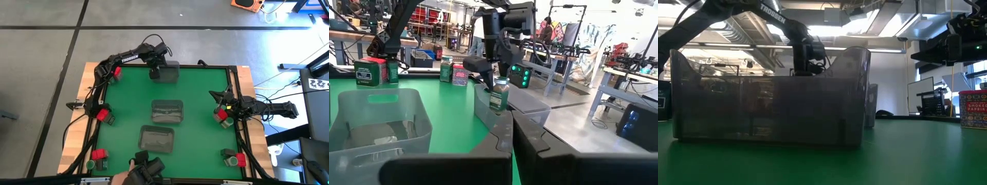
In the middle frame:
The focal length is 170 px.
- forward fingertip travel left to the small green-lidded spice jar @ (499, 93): 35.9 centimeters
